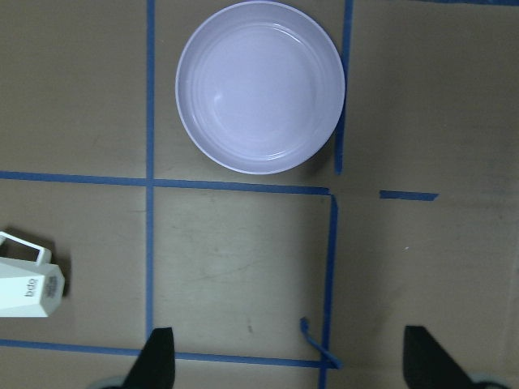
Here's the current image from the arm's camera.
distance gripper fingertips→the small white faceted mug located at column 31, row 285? The gap from the gripper tips to the small white faceted mug located at column 31, row 285 is around 41.4 centimetres.
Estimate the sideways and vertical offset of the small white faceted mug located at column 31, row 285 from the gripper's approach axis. The sideways and vertical offset from the gripper's axis to the small white faceted mug located at column 31, row 285 is 29.0 centimetres to the left and 8.1 centimetres down.
